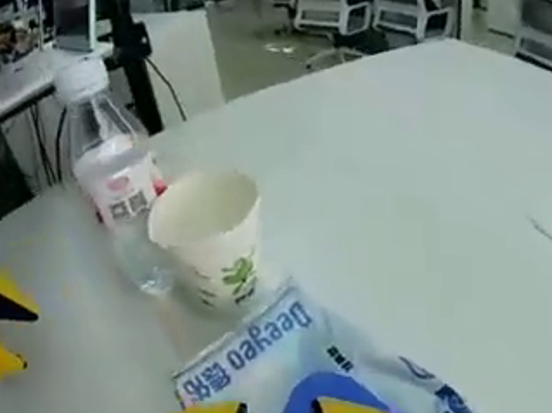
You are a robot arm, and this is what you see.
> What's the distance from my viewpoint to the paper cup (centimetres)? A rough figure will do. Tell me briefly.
The depth is 24 cm.
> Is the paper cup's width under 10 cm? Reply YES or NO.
YES.
